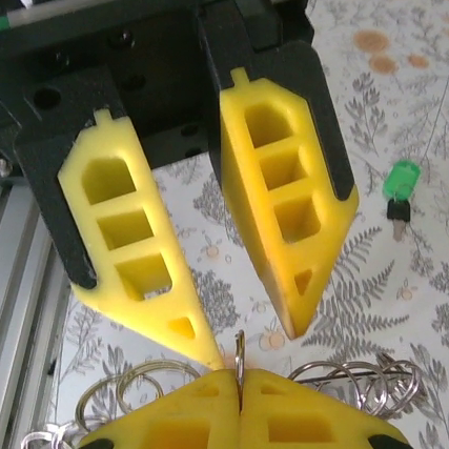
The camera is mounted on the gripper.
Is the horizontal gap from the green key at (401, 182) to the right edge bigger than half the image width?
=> no
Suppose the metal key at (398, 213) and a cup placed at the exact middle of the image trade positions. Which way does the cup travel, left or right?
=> right
